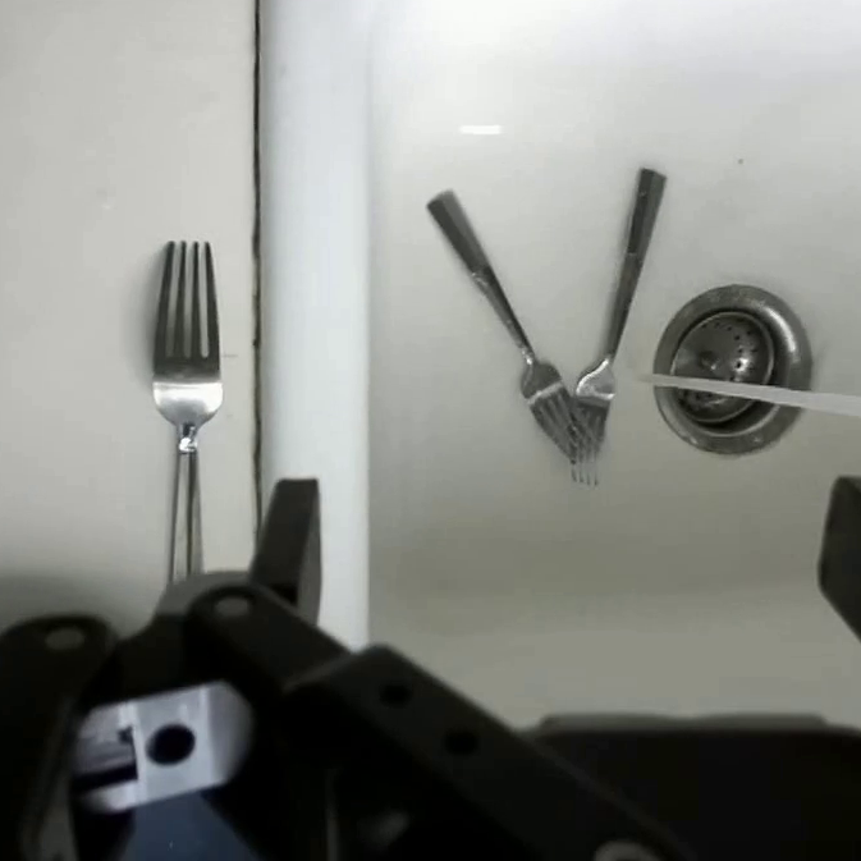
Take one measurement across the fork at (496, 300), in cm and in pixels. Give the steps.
Real size ≈ 18.4 cm
Endpoints: (440, 195), (579, 456)
Apparent size = √((579 - 440)² + (456 - 195)²) = 296 px
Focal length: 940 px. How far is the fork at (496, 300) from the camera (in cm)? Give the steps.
Depth = focal length × real size / apparent size = 940 × 18.4 / 296 = 58.4 cm
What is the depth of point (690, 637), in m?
0.598
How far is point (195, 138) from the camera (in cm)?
37.8
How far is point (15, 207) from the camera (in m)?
0.368
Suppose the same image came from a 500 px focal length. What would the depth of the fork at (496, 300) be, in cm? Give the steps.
Depth = focal length × real size / apparent size = 500 × 18.4 / 296 = 31.1 cm
